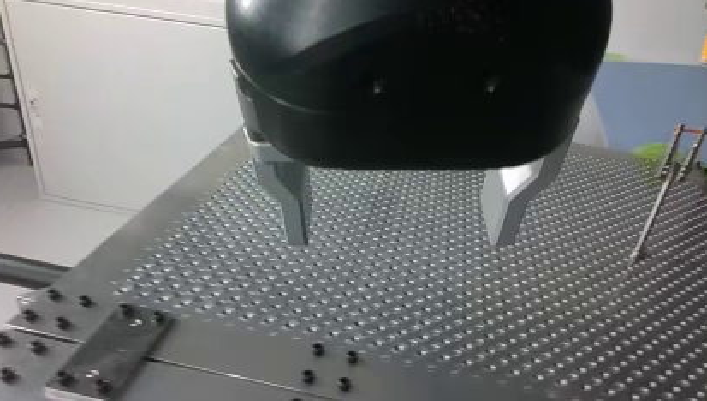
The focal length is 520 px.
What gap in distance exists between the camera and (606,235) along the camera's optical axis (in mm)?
678

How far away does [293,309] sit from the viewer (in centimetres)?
48.4

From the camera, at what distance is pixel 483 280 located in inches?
21.99

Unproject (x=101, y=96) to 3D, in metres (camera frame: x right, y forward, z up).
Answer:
(-0.791, 1.660, 0.325)

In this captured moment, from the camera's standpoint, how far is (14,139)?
6.756 ft

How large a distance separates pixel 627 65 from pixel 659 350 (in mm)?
1050

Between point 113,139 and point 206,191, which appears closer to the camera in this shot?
point 206,191

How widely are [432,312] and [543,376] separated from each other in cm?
11.3

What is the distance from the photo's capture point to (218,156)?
76.8cm

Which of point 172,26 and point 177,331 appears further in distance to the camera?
point 172,26

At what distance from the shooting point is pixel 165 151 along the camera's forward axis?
1.704m

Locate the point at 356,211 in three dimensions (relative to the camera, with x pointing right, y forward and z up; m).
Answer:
(0.004, 0.664, -0.014)

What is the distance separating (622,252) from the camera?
64.2 cm

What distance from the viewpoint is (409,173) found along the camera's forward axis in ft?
2.580

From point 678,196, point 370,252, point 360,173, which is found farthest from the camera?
point 678,196

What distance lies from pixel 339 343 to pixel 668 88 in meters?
1.161

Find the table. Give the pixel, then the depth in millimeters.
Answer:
(401, 276), 548 millimeters

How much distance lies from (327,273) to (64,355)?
0.244 meters
